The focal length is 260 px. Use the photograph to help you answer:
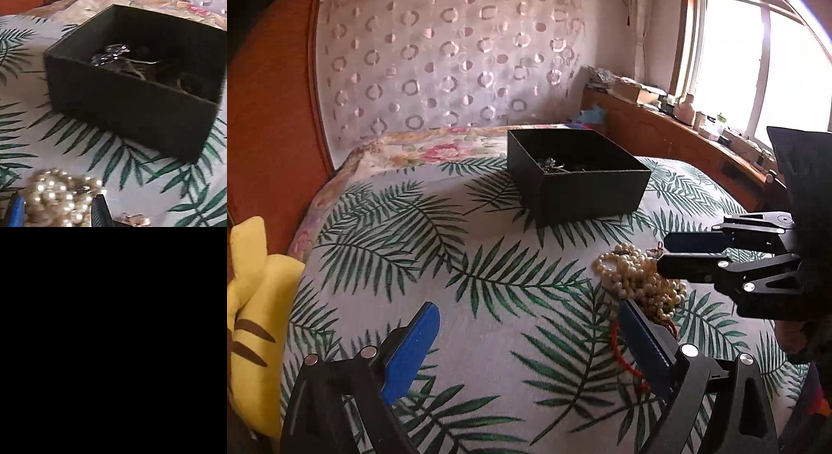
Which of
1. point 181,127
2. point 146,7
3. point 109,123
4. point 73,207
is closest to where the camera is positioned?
point 73,207

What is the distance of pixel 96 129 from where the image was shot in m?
0.206

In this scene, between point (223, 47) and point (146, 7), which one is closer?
point (223, 47)

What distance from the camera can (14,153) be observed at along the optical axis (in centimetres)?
18.5

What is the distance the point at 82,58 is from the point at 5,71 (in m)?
0.095

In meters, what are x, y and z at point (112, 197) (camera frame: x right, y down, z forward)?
(0.000, 0.053, 0.163)

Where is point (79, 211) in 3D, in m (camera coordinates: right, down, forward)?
(-0.018, 0.055, 0.139)

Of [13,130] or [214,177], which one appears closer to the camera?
[214,177]

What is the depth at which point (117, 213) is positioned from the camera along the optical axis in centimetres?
15.4

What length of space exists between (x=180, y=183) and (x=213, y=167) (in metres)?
0.032

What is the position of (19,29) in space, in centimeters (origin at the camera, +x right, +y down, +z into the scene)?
(-13.1, -12.4, 35.1)

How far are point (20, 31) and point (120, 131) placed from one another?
9.54 inches

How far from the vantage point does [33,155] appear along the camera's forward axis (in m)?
0.185

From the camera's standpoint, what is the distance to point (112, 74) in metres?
0.166

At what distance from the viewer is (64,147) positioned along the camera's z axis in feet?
0.629

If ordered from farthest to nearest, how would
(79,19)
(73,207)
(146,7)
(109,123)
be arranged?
1. (146,7)
2. (79,19)
3. (109,123)
4. (73,207)

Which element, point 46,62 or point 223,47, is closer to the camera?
point 46,62

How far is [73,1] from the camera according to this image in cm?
113.2

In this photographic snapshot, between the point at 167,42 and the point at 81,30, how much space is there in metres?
0.090

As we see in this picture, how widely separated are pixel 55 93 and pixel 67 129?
0.030 meters

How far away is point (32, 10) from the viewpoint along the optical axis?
1033mm

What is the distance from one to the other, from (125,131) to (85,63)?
0.189ft

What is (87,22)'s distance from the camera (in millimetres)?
227
